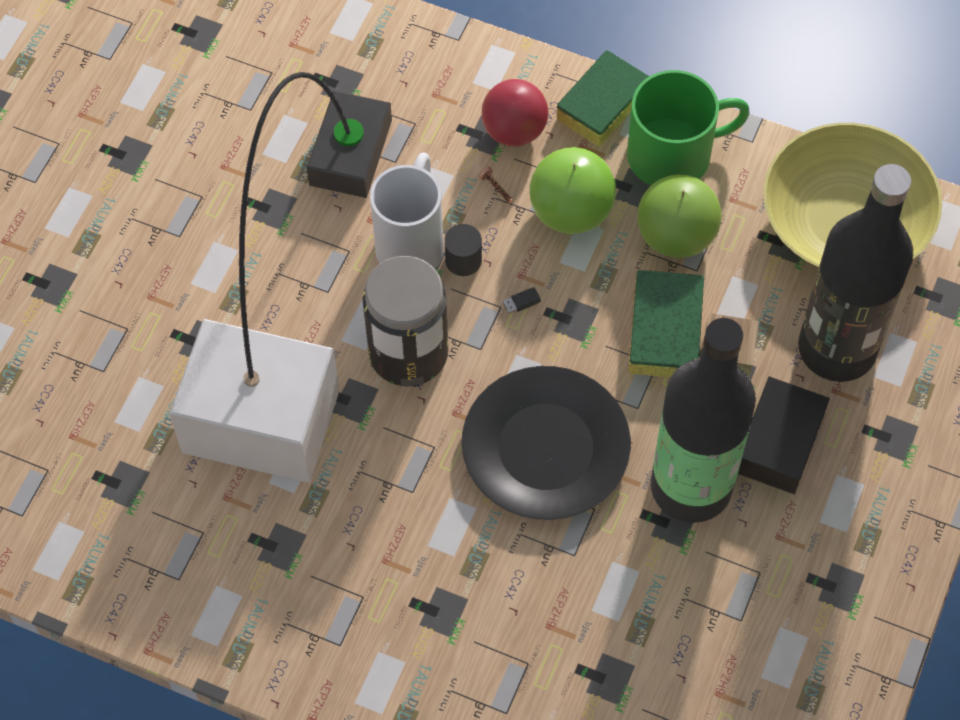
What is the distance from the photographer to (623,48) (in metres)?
2.990

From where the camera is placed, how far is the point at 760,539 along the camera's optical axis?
6.200 feet

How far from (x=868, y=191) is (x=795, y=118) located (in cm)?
90.4

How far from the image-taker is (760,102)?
9.669 ft

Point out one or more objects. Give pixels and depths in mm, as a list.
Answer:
- sponge (600, 98): 2073 mm
- bottle (703, 428): 1726 mm

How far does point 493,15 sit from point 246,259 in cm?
110.0

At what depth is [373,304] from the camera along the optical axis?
185.5cm

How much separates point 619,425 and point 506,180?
0.294 metres

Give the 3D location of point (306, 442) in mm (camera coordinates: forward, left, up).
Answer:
(1855, 155, -74)

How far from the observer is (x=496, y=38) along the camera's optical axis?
214.0 cm

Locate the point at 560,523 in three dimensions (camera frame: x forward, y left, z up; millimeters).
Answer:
(1898, -74, -149)

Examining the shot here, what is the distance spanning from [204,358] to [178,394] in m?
0.042

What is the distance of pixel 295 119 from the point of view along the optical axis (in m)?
2.097

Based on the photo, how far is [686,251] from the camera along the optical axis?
1.981 meters

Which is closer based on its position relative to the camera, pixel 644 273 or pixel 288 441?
pixel 288 441

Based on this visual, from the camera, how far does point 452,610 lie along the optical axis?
1.860 meters
